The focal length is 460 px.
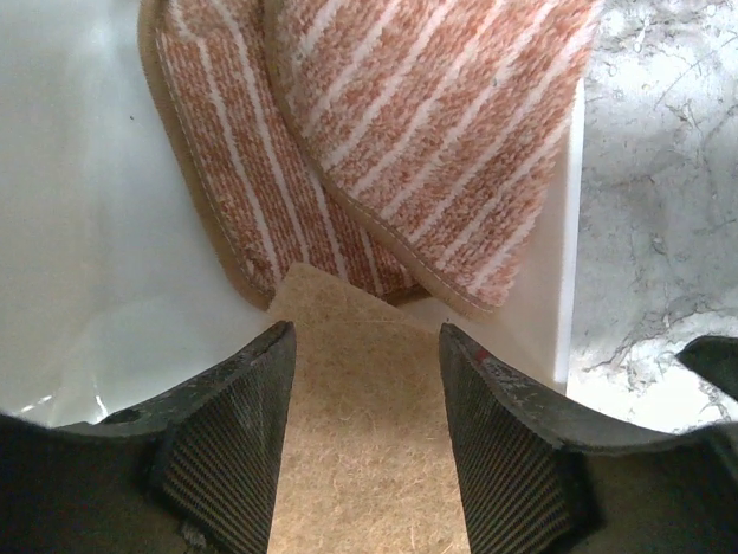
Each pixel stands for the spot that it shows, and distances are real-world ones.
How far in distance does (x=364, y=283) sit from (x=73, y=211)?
0.341 ft

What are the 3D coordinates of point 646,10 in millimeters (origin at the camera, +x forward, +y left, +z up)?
(224, -136, 131)

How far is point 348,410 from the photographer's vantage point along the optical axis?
0.159 m

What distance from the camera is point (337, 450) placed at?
16.0 cm

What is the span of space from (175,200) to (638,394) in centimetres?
25.1

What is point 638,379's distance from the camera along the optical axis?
250mm

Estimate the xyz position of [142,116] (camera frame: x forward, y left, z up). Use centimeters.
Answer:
(15.4, 7.6, 5.4)

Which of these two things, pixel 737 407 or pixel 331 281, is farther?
pixel 737 407

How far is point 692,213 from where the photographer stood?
0.247 meters

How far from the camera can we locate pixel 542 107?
131mm

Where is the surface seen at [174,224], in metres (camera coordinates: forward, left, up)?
(0.161, 0.068, 0.018)

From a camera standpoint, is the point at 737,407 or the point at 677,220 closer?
the point at 677,220

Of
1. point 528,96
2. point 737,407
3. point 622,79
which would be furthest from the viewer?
point 737,407

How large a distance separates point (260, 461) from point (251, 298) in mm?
74

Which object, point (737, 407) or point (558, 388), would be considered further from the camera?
point (737, 407)

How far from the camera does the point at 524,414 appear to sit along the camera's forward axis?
3.02 inches

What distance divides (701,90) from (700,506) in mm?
282

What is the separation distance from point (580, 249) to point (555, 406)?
0.532ft

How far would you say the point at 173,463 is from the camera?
2.48 inches

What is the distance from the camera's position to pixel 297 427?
156mm

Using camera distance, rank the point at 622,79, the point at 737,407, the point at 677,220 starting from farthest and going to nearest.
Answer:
the point at 737,407
the point at 677,220
the point at 622,79

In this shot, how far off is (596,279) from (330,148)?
0.511 feet

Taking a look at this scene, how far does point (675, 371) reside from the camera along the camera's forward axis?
10.21 inches
